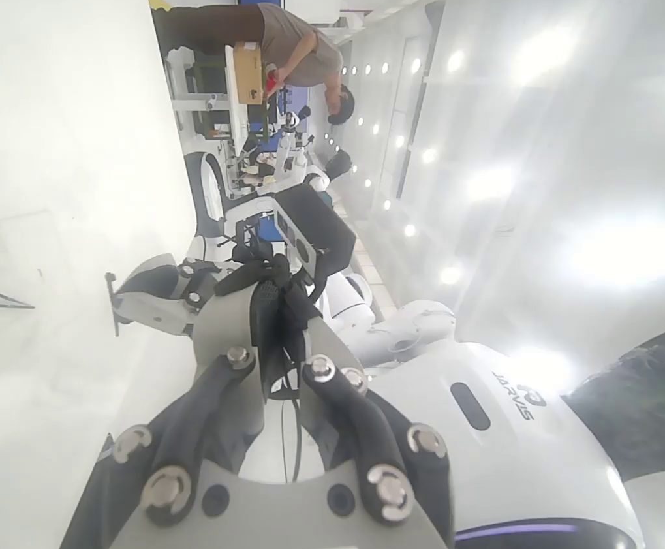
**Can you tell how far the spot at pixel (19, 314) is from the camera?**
0.20 meters.

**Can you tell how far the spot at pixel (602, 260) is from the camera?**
3.84 meters.

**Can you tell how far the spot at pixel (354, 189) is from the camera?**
7.04 meters.

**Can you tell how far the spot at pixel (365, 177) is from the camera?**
6.88 meters.

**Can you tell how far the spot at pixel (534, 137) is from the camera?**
4.37 meters.

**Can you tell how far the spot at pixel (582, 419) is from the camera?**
0.50 meters.

